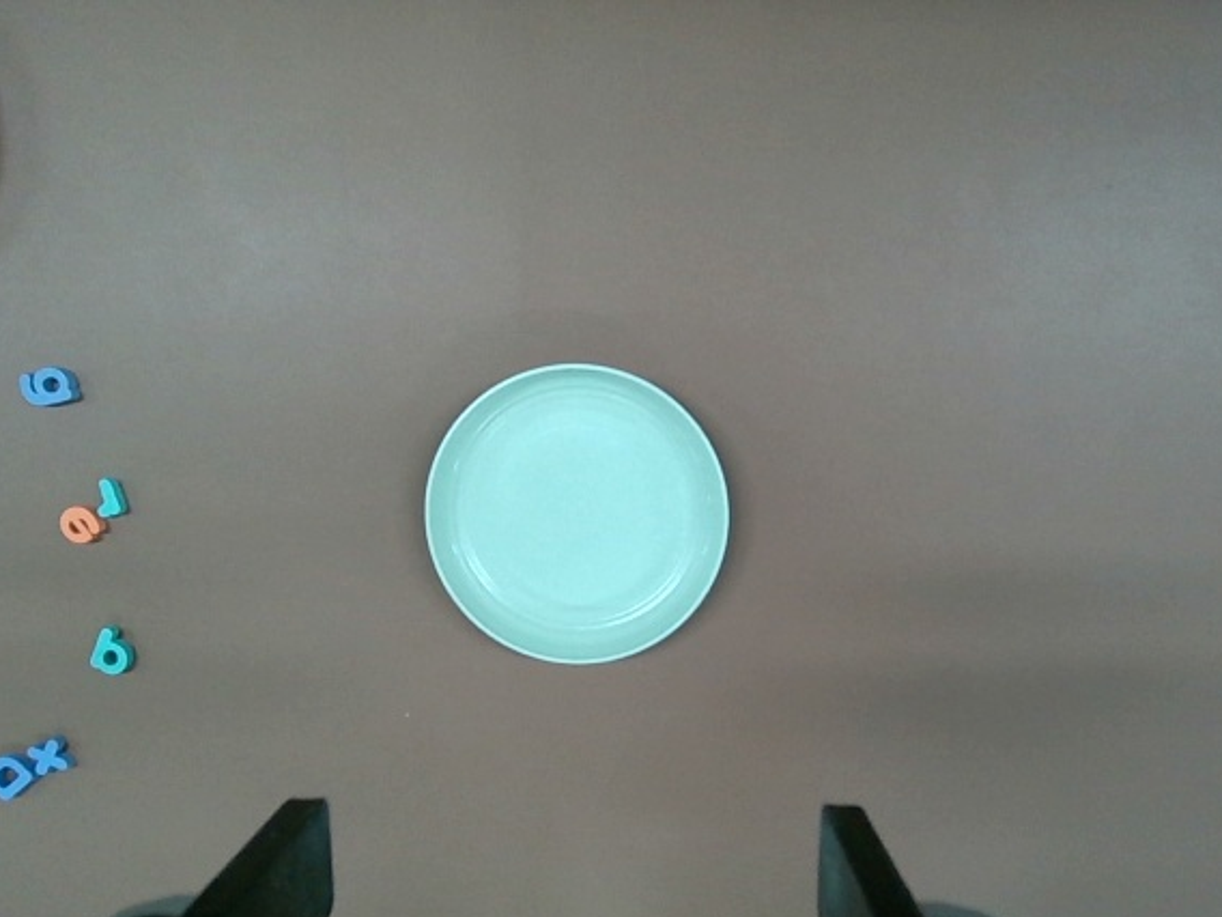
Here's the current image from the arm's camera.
width of the green plate at column 577, row 494? Reply in plain English.
=> Around 19.8 centimetres, I'd say.
Where along the depth axis is the green plate at column 577, row 494, counting from the camera? Reply in plain English.
=> It's 56.2 centimetres away.
